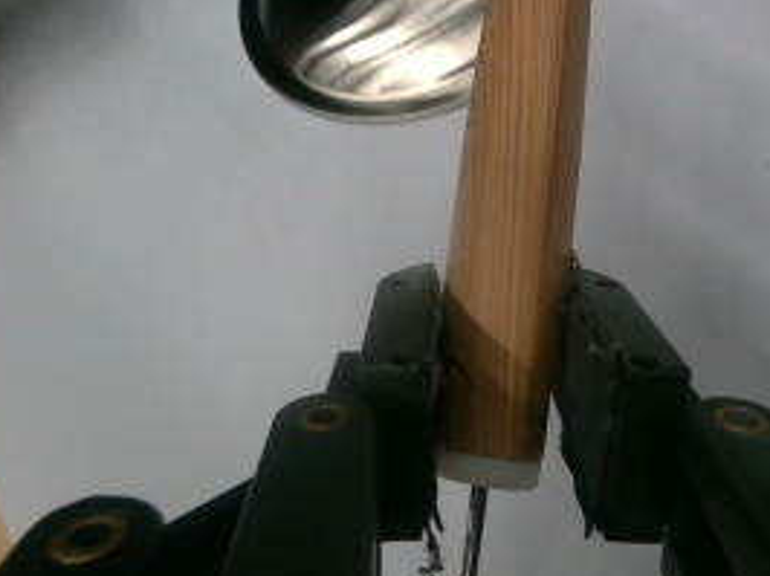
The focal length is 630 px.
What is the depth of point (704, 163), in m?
0.190
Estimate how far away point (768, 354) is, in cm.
16.9
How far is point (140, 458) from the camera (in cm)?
21.0
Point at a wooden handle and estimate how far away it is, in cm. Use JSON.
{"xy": [508, 261], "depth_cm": 9.4}
